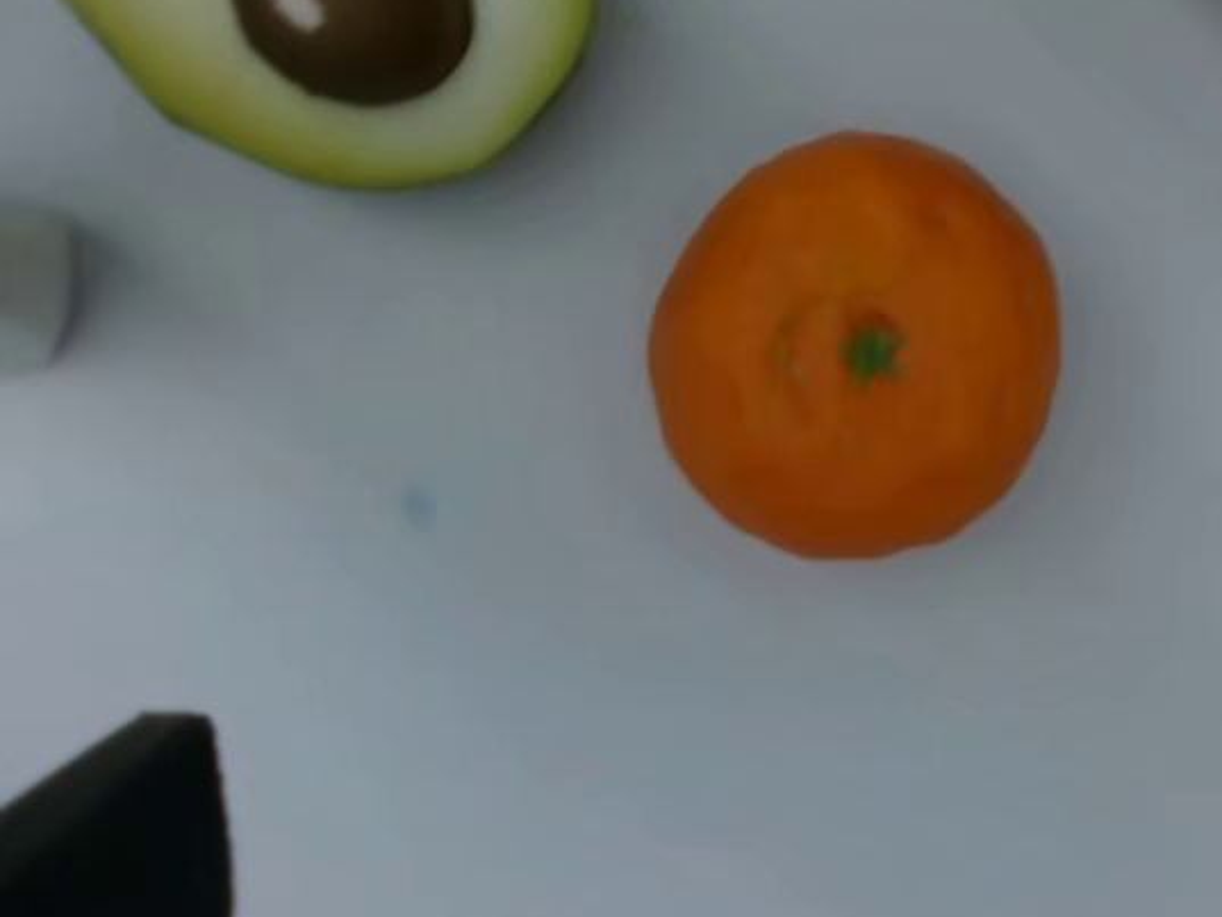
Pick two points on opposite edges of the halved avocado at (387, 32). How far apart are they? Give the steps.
Actual size ≈ 8.1 cm
Opposite edges: (94, 32), (588, 32)
Size in pixels = 588 - 94 = 494 px
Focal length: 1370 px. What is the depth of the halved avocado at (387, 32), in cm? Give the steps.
Distance = focal length · actual size / size in pixels = 1370 · 8.1 / 494 = 22.5 cm
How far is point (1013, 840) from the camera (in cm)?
29.3
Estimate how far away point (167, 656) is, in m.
0.27
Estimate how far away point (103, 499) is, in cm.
26.2
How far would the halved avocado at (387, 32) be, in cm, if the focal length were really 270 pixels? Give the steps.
Distance = focal length · actual size / size in pixels = 270 · 8.1 / 494 = 4.4 cm
